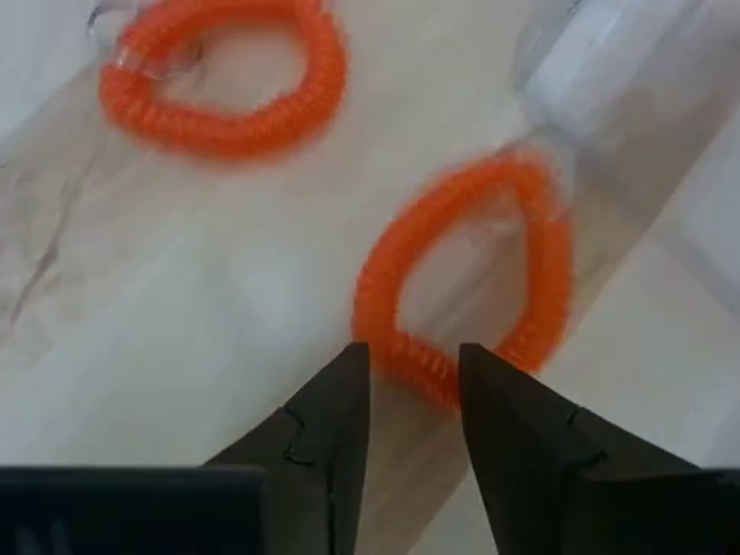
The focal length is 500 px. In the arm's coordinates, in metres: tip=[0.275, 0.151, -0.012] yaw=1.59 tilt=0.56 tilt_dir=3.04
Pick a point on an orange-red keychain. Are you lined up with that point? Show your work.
Orange-red keychain: at (463, 281)
Going straight down, the gripper lands at: (418, 369)
Offset right in the image ≈ 0.010 m
Offset up in the image ≈ 0.020 m
Image right, in the arm's axes = (cos(yaw), sin(yaw)) = (cos(1.59), sin(1.59)) = (-0.019, 1.000)
Image up, in the arm's axes = (-sin(yaw), cos(yaw)) = (-1.000, -0.019)
Move = offset right · image right + offset up · image up = 0.010 · (-0.019, 1.000) + 0.020 · (-1.000, -0.019) = (-0.020, 0.010) m
Goal = tip + move = (0.275, 0.151) + (-0.020, 0.010) = (0.255, 0.161) m
Length of the move = √((-0.020)² + 0.010²) = 0.022 m
Lined up (within 0.02 m)? 0.022 ≥ 0.02, so no
